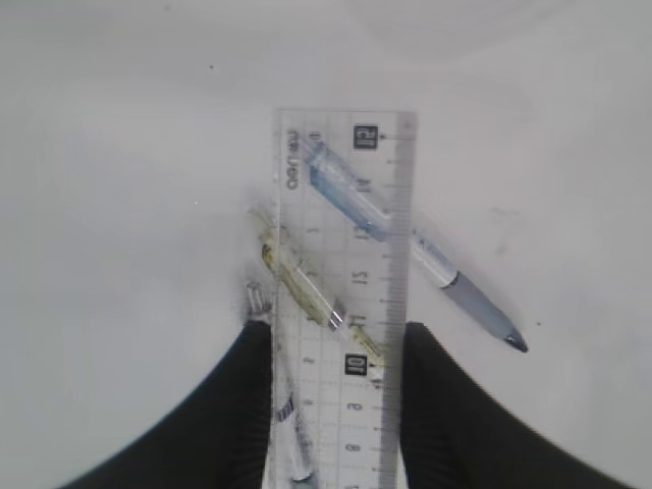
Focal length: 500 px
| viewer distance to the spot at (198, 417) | 7.9 cm |
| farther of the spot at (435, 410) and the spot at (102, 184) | the spot at (102, 184) |
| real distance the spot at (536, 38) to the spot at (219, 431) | 20.4 cm |
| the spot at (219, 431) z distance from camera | 7.5 cm |
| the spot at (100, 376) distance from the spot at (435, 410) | 17.7 cm |
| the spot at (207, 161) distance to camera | 20.2 cm |
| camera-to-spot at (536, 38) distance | 21.2 cm |
